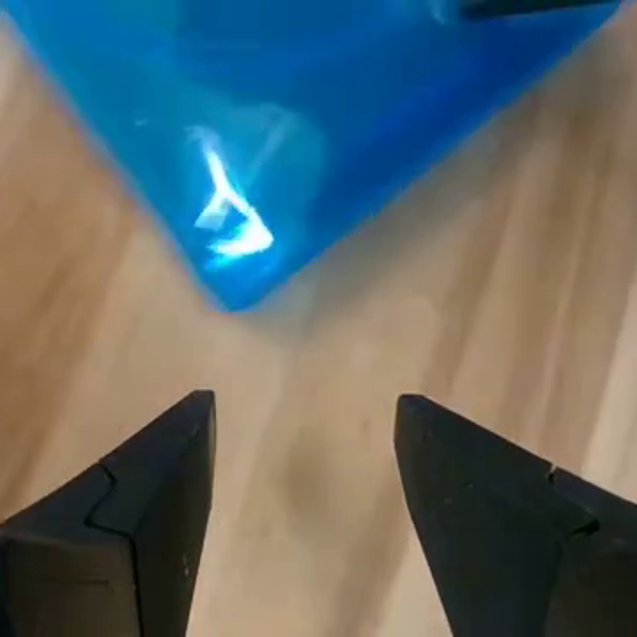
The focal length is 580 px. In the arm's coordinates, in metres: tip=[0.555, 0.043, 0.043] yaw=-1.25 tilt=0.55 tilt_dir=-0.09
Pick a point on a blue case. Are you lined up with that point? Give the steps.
Blue case: at (278, 144)
Where the gripper would land: (288, 422)
Error right in the picture ≈ -0.004 m
Error up in the picture ≈ 0.063 m
Picture right, in the arm's axes = (cos(yaw), sin(yaw)) = (cos(-1.25), sin(-1.25)) = (0.315, -0.949)
Picture up, in the arm's axes = (-sin(yaw), cos(yaw)) = (0.949, 0.315)
Move = error right × picture right + error up × picture up = -0.004 × (0.315, -0.949) + 0.063 × (0.949, 0.315) = (0.059, 0.024) m
Target = tip + move = (0.555, 0.043) + (0.059, 0.024) = (0.614, 0.067) m
Length of the move = √(0.059² + 0.024²) = 0.064 m
Lined up (within 0.02 m)? 0.064 ≥ 0.02, so no
